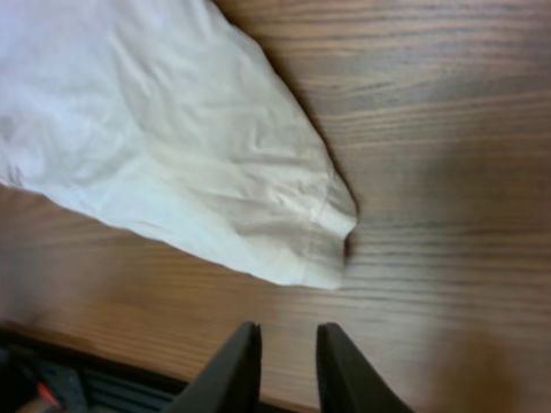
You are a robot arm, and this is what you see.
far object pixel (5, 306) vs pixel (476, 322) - Pixel (5, 306)
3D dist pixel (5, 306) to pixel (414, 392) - 0.523 m
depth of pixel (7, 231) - 0.449 m
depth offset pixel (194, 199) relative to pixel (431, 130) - 0.066 m
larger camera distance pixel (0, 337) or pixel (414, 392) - Pixel (0, 337)
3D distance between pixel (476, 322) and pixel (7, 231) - 0.501 m
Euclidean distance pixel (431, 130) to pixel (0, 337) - 0.583 m
